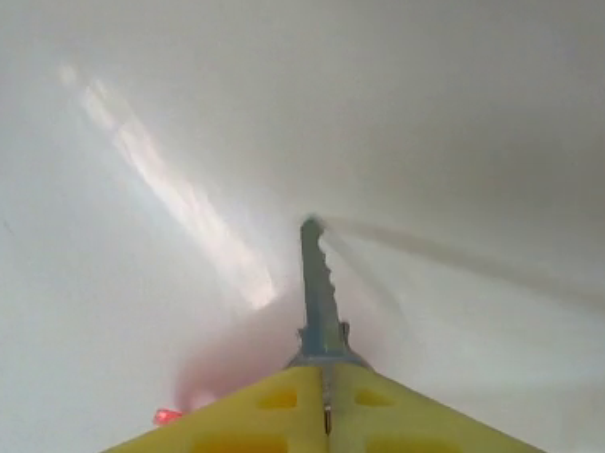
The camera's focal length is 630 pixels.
Input: Judge whether the surface at (16, 128) lies more than 10 inches away from the camera. Answer yes or no.
Output: No
Input: Depth of the key at (316, 287) from the viewer?
Output: 4.7 inches
Input: What is the distance between the camera and the surface at (187, 283)?
Output: 4.9 inches
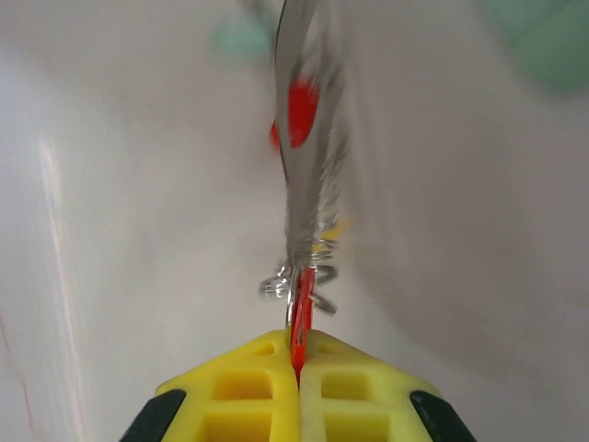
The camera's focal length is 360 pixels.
Input: Judge whether the surface at (538, 109) lies more than 6 inches away from the camera. Answer yes or no.
Output: Yes
Input: Depth of the surface at (535, 255) from the viewer?
Output: 8.9 inches
Input: What is the distance between the camera and the surface at (21, 389)?
Output: 6.7 inches
